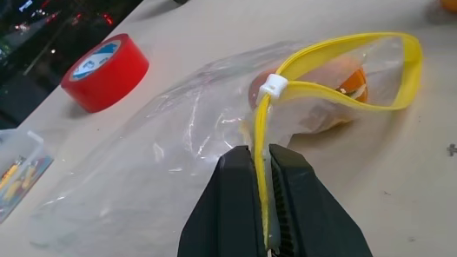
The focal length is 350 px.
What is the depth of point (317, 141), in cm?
20.9
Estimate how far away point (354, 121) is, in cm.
20.6
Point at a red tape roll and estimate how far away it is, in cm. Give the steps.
Position in the image: (105, 75)
Endpoints: (75, 100), (138, 48)
Span in pixels = √((138 − 75)² + (100 − 48)²) = 82 px
Physical span ≈ 10.1 cm
Depth = focal length × physical span ÷ span in pixels = 350 × 10.1 ÷ 82 = 43.1 cm
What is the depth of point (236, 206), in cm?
7.0
